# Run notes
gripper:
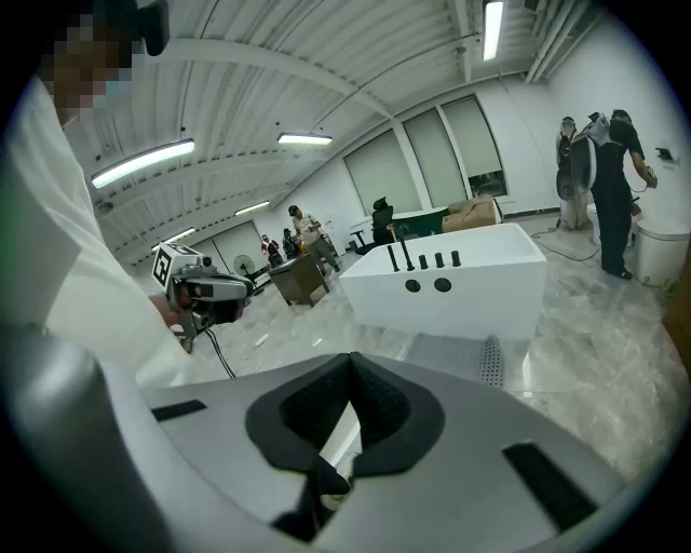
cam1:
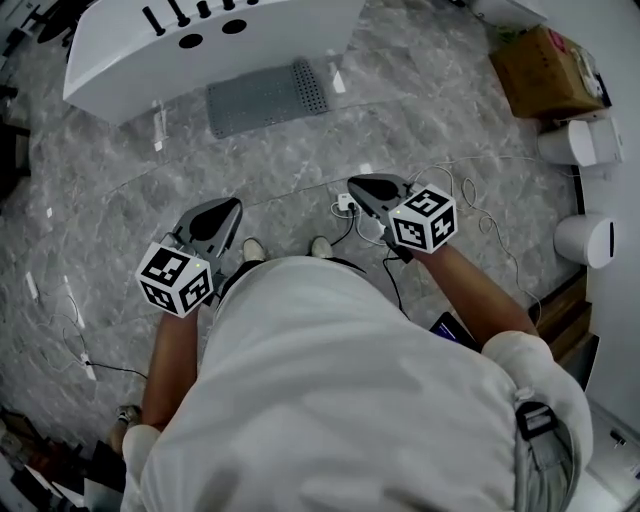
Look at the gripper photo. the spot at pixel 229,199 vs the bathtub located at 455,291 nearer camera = bathtub located at 455,291
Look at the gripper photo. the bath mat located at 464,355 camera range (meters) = 0.86
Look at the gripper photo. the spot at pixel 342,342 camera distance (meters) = 1.50
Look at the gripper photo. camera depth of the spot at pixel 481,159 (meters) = 2.22
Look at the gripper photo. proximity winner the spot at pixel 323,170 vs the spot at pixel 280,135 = spot at pixel 280,135
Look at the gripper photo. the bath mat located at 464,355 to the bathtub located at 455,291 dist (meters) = 0.44
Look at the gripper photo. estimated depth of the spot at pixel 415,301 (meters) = 1.09
